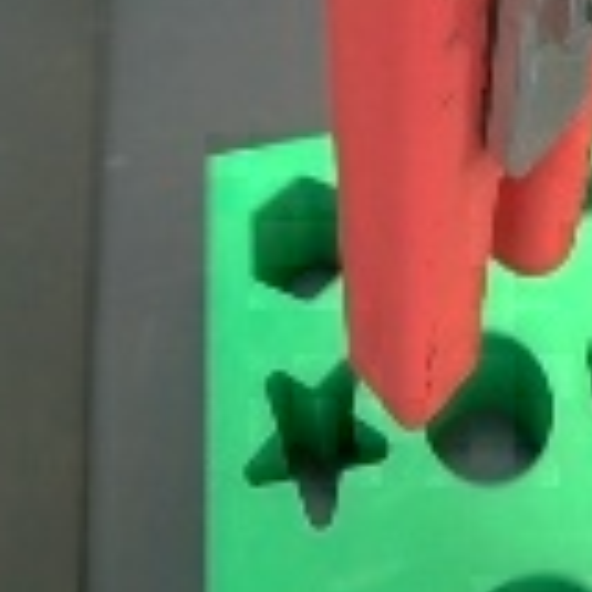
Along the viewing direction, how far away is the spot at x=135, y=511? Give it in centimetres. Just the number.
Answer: 40.4
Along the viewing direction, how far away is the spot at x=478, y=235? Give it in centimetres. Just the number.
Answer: 16.3
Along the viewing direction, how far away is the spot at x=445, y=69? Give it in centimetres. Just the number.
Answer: 12.4
